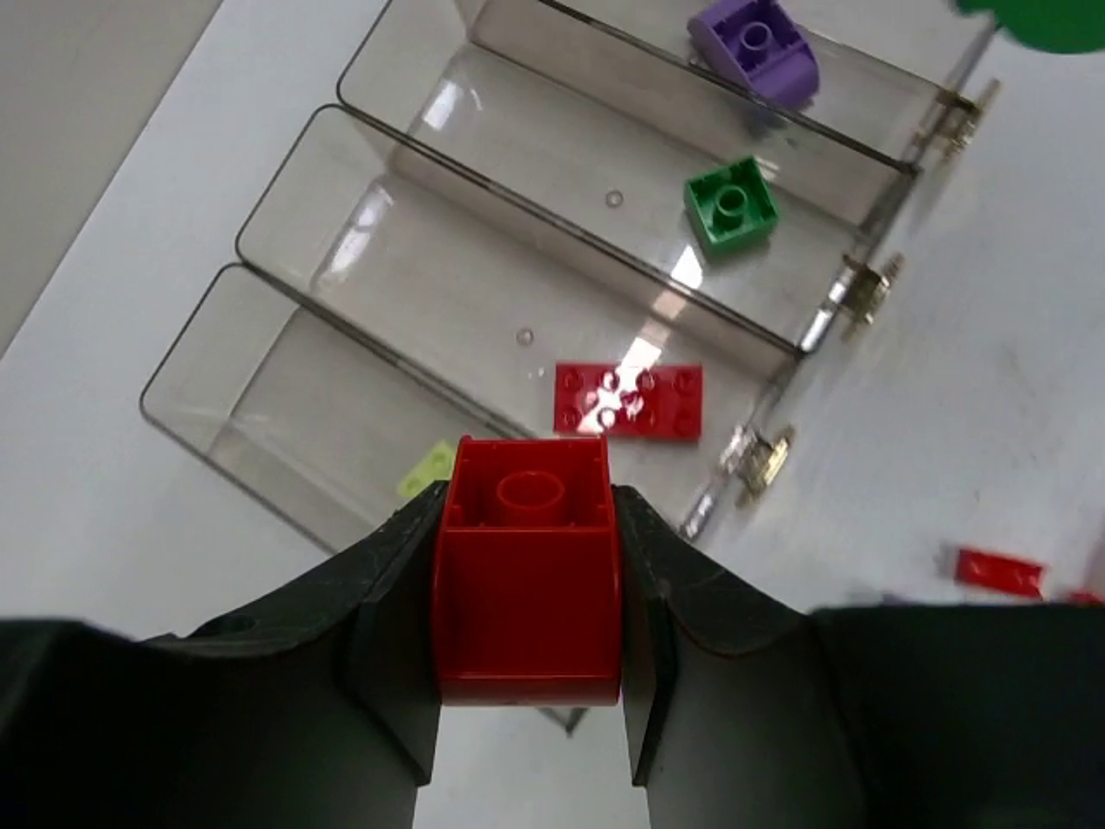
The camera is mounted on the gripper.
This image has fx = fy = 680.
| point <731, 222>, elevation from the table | 2 cm |
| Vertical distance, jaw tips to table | 16 cm |
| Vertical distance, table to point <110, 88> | 3 cm |
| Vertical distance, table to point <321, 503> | 0 cm |
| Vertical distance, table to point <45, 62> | 6 cm |
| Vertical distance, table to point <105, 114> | 2 cm |
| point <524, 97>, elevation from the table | 0 cm |
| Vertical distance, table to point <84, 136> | 3 cm |
